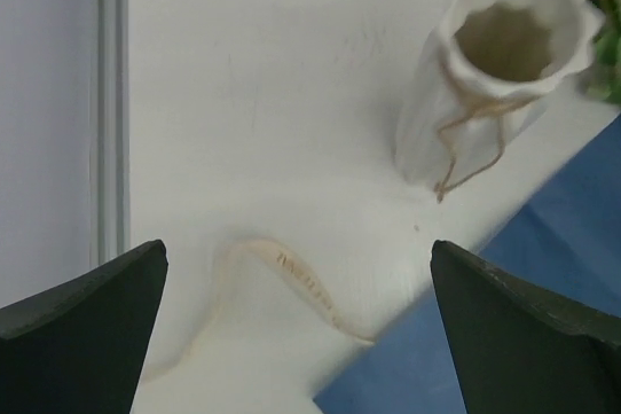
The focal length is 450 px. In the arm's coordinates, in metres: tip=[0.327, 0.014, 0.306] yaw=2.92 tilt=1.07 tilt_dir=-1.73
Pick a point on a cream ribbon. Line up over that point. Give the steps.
Cream ribbon: pixel (284, 263)
Spot straight below the gripper: (338, 271)
Offset right in the picture ≈ -0.053 m
Offset up in the picture ≈ 0.009 m
Picture right, in the arm's axes = (cos(yaw), sin(yaw)) = (cos(2.92), sin(2.92)) = (-0.976, 0.220)
Picture up, in the arm's axes = (-sin(yaw), cos(yaw)) = (-0.220, -0.976)
Move = offset right · picture right + offset up · picture up = -0.053 · (-0.976, 0.220) + 0.009 · (-0.220, -0.976) = (0.050, -0.020) m
Goal = tip + move = (0.327, 0.014) + (0.050, -0.020) = (0.377, -0.006) m
Distance to move = √(0.050² + (-0.020)²) = 0.054 m
Already lined up (within 0.02 m)? 0.054 ≥ 0.02, so no
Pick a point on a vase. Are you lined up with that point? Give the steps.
Vase: pixel (517, 30)
Spot straight below the gripper: (338, 271)
Offset right in the picture ≈ 0.105 m
Offset up in the picture ≈ 0.119 m
Picture right, in the arm's axes = (cos(yaw), sin(yaw)) = (cos(2.92), sin(2.92)) = (-0.976, 0.220)
Picture up, in the arm's axes = (-sin(yaw), cos(yaw)) = (-0.220, -0.976)
Move = offset right · picture right + offset up · picture up = 0.105 · (-0.976, 0.220) + 0.119 · (-0.220, -0.976) = (-0.129, -0.093) m
Goal = tip + move = (0.327, 0.014) + (-0.129, -0.093) = (0.198, -0.079) m
Distance to move = √((-0.129)² + (-0.093)²) = 0.159 m
Lined up (within 0.02 m)? 0.159 ≥ 0.02, so no
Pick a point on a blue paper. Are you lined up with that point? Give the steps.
Blue paper: pixel (586, 240)
Spot straight below the gripper: (338, 271)
Offset right in the picture ≈ 0.227 m
Offset up in the picture ≈ 0.026 m
Picture right, in the arm's axes = (cos(yaw), sin(yaw)) = (cos(2.92), sin(2.92)) = (-0.976, 0.220)
Picture up, in the arm's axes = (-sin(yaw), cos(yaw)) = (-0.220, -0.976)
Move = offset right · picture right + offset up · picture up = 0.227 · (-0.976, 0.220) + 0.026 · (-0.220, -0.976) = (-0.227, 0.025) m
Goal = tip + move = (0.327, 0.014) + (-0.227, 0.025) = (0.100, 0.039) m
Distance to move = √((-0.227)² + 0.025²) = 0.228 m
Lined up (within 0.02 m)? 0.228 ≥ 0.02, so no
